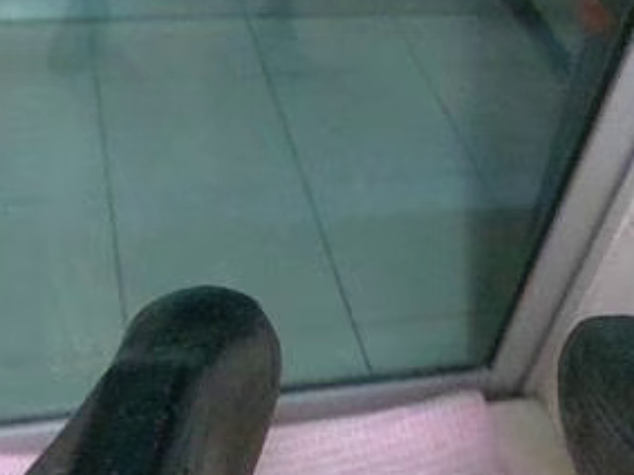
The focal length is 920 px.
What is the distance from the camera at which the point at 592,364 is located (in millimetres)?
94

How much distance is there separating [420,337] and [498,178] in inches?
8.15

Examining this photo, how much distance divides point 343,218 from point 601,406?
0.736 m

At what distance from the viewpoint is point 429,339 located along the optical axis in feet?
3.065

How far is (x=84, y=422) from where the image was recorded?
70 mm

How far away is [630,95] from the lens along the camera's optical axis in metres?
0.727

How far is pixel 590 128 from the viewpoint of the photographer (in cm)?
76.5

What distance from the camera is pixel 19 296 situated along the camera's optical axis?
81.1cm

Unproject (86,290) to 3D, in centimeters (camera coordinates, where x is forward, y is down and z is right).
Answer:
(83.1, 4.9, -20.9)

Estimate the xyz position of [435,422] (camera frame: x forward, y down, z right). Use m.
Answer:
(0.926, 0.191, 0.121)

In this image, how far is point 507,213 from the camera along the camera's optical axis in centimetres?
83.4

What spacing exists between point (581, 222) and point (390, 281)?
184 mm

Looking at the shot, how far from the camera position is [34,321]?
82.5 centimetres

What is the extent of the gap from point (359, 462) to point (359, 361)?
4.12 inches

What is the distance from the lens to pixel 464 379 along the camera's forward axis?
3.176ft

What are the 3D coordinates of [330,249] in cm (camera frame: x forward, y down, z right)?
(83.9, 1.3, 1.2)
